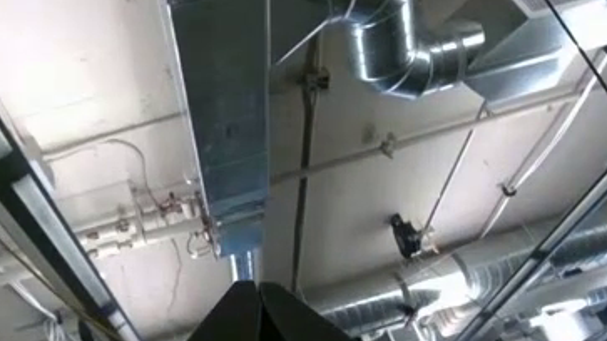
Operator: Tell me the distance from the viewpoint to the point at 418,276. Report lengths in metres. Just the number.
Robot: 5.62
Operator: At what distance from the camera does the point at 24,57 appear in metres? Just the number.
Robot: 2.44
Operator: Tell me the distance from the viewpoint to the point at 606,323. Report lengths in metres. Just the number.
Robot: 6.79
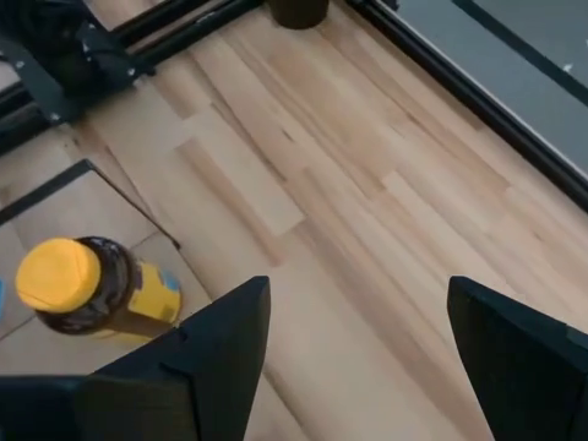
Operator: Tell me the distance from the viewpoint to the point at 109,228. Report lengths in metres. Just the number.
Robot: 0.48
Operator: At what distance from the camera does the point at 112,349 appear in metres? Just the number.
Robot: 0.39
Operator: Tell me the distance from the viewpoint to the point at 347,43. Report lengths in metres. Just the number.
Robot: 0.55
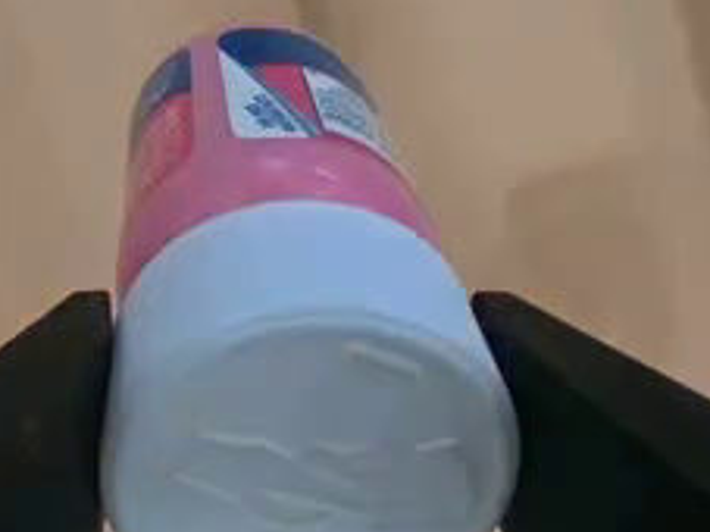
Operator: Tell me the distance from the viewpoint to the point at 104,173. Report lengths in metres. Just the number.
Robot: 0.29
Operator: At what distance from the camera does the point at 333,492 appear in metres? Just the number.
Robot: 0.09
Operator: Tell me the distance from the viewpoint to the point at 645,42. Report lengths in metres. Just the number.
Robot: 0.32
